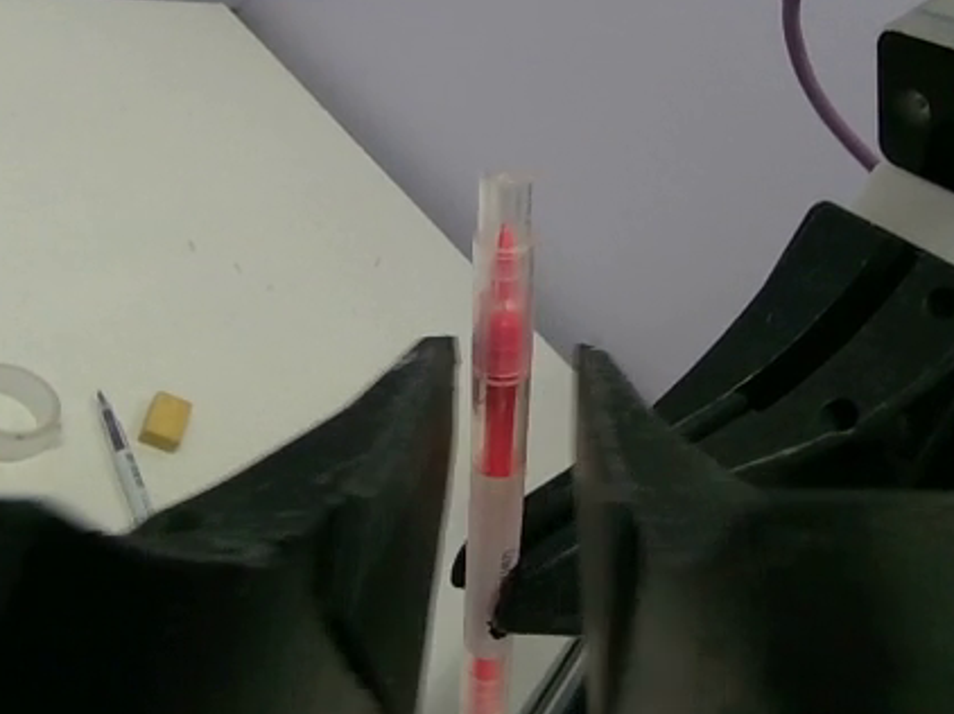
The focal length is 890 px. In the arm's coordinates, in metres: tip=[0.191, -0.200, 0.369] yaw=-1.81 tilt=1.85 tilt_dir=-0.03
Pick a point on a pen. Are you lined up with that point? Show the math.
Pen: at (496, 317)
Where the gripper would land if lowered straight down: (508, 362)
Error right in the image: about -0.007 m
Error up in the image: about -0.001 m
Image right, in the arm's axes = (cos(yaw), sin(yaw)) = (cos(-1.81), sin(-1.81)) = (-0.237, -0.972)
Image up, in the arm's axes = (-sin(yaw), cos(yaw)) = (0.972, -0.237)
Move = error right * image right + error up * image up = -0.007 * (-0.237, -0.972) + (-0.001) * (0.972, -0.237) = (0.001, 0.007) m
Goal = tip + move = (0.191, -0.200) + (0.001, 0.007) = (0.192, -0.193) m
Distance to move = sqrt(0.001^2 + 0.007^2) = 0.007 m
Lined up (within 0.02 m)? 0.007 < 0.02, so yes
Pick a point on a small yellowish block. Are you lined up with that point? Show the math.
Small yellowish block: at (170, 412)
Where the gripper would land if lowered straight down: (508, 362)
Error right in the image: about -0.025 m
Error up in the image: about 0.292 m, ignoring height (the point only appears below the landing spot because of the viewpoint)
Image right, in the arm's axes = (cos(yaw), sin(yaw)) = (cos(-1.81), sin(-1.81)) = (-0.237, -0.972)
Image up, in the arm's axes = (-sin(yaw), cos(yaw)) = (0.972, -0.237)
Move = error right * image right + error up * image up = -0.025 * (-0.237, -0.972) + 0.292 * (0.972, -0.237) = (0.290, -0.045) m
Goal = tip + move = (0.191, -0.200) + (0.290, -0.045) = (0.481, -0.245) m
Distance to move = sqrt(0.290^2 + (-0.045)^2) = 0.293 m
Lined up (within 0.02 m)? 0.293 >= 0.02, so no
